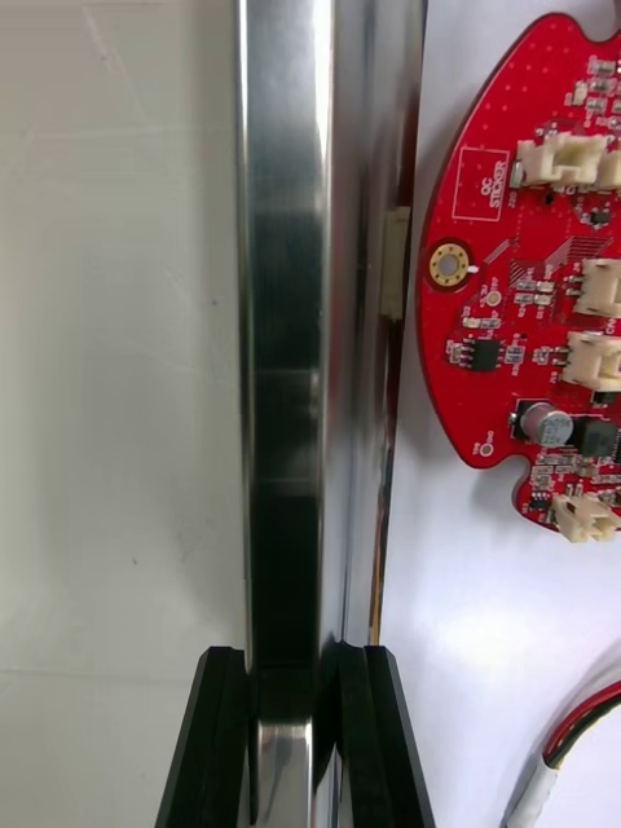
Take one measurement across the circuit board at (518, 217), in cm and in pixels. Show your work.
Real size: about 7.0 cm
Edge pixels: (518, 39), (518, 510)
Size in pixels = 510 - 39 = 471 px
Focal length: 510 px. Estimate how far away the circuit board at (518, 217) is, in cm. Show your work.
Depth = focal length * real size / size in pixels = 510 * 7.0 / 471 = 7.6 cm
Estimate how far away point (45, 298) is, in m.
0.091
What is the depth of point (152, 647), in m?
0.114
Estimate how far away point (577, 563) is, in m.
0.103
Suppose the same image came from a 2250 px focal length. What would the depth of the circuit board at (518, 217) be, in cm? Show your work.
Depth = focal length * real size / size in pixels = 2250 * 7.0 / 471 = 33.4 cm
